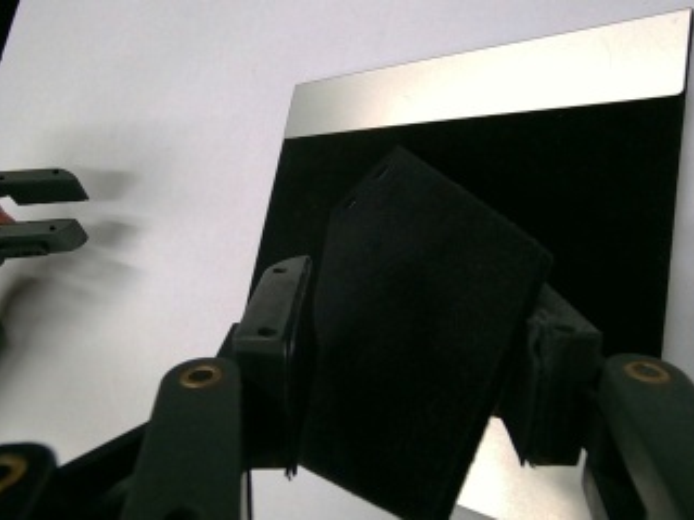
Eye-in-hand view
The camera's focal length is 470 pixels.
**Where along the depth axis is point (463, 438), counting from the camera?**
Approx. 3.3 inches

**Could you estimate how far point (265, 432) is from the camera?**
Approx. 3.0 inches

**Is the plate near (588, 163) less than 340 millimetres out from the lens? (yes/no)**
Yes

